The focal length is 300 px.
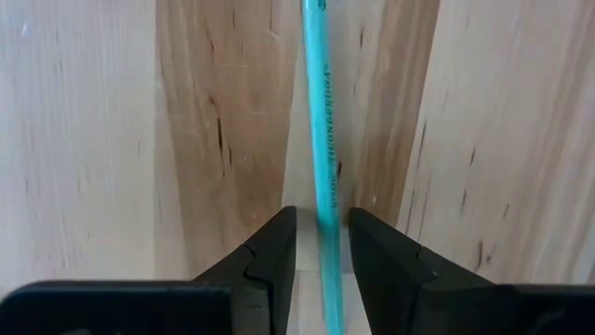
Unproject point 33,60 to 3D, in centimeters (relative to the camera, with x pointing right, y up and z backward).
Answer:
(-7.9, 3.2, -8.8)

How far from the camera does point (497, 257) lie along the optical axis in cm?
12.0

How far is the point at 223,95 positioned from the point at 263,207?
0.130 feet

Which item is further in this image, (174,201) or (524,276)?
(524,276)

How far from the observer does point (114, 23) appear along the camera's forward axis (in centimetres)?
8.8

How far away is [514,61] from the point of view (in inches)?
3.96

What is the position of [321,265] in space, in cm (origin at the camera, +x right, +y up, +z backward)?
(0.8, -3.4, -10.8)

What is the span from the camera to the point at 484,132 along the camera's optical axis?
10.6cm

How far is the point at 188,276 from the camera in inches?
4.36

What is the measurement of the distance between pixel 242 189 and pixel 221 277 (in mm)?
46

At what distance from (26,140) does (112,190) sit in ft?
0.095

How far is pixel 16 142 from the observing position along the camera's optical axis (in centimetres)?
9.3

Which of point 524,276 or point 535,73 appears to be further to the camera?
point 524,276

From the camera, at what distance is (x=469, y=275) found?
62 mm

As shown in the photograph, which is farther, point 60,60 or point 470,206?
point 470,206

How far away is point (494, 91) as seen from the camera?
0.103m

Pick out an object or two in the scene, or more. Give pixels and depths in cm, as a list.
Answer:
- slim teal stick [319,121]: 9.5 cm

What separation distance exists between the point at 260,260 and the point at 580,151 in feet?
0.409
